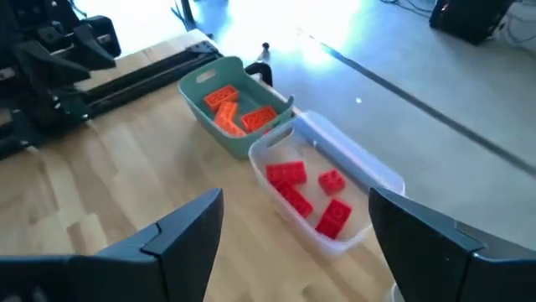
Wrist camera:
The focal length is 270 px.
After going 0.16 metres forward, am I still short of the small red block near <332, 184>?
yep
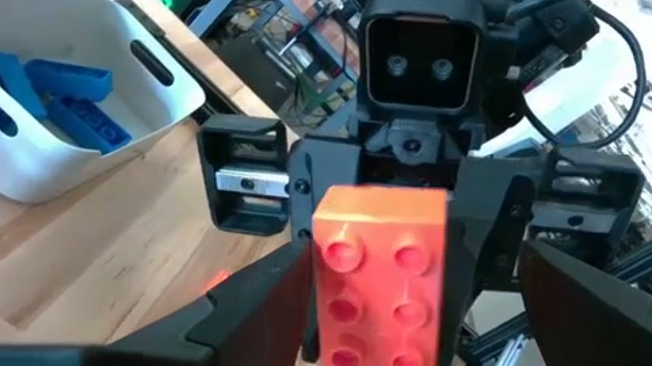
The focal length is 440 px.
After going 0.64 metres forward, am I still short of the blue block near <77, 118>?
nope
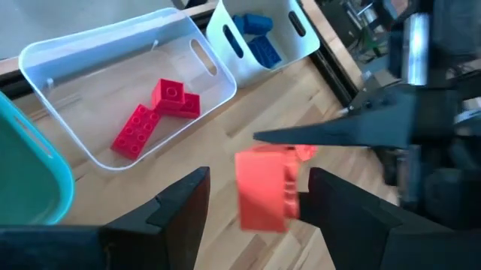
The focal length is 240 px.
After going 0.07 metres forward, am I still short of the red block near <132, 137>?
yep
